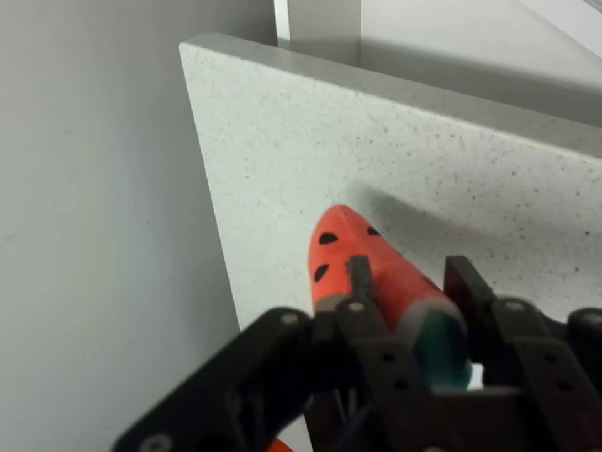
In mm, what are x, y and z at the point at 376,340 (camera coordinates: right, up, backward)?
(17, -26, -103)

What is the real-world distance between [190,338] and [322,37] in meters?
0.38

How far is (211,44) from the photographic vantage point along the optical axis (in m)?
0.31

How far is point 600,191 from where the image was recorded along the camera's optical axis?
17.7 centimetres

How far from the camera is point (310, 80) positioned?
252mm

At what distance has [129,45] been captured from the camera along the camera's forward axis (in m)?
0.37

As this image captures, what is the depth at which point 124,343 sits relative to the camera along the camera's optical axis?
0.49m

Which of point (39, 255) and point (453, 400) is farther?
point (39, 255)

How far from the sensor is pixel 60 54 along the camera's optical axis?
0.34m

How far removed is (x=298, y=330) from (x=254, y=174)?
230 mm

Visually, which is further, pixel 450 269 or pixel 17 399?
pixel 17 399

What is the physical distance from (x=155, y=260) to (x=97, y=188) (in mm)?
107

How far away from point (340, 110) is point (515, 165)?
95mm

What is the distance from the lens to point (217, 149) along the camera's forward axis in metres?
0.35

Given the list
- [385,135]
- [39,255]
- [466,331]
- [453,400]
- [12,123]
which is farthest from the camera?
[39,255]

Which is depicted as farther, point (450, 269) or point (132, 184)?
point (132, 184)

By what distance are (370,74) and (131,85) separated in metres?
0.23

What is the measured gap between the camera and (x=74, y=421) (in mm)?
482

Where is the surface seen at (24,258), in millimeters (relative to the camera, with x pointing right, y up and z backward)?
(-218, -26, -373)

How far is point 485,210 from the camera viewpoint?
0.22 metres

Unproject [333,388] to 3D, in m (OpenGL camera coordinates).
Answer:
(0.009, -0.044, -0.123)

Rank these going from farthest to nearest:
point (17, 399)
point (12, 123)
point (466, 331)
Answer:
point (17, 399) → point (12, 123) → point (466, 331)

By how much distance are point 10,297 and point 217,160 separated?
0.20 meters
